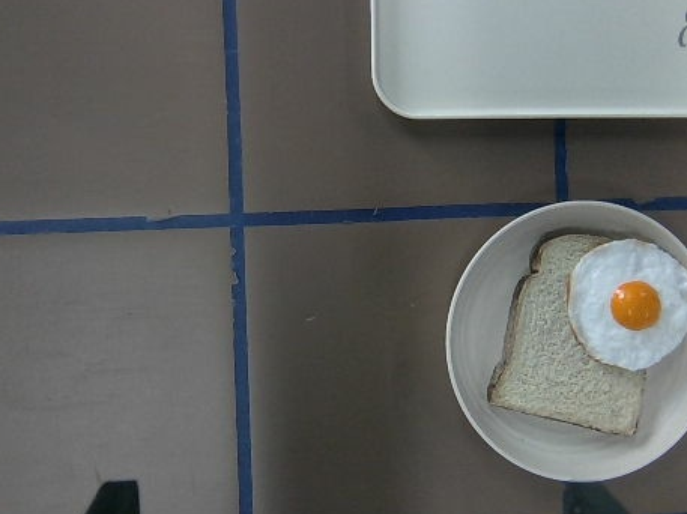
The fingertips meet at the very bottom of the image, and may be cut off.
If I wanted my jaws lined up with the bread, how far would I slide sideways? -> It comes to 165 mm to the right.
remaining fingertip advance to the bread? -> 326 mm forward.
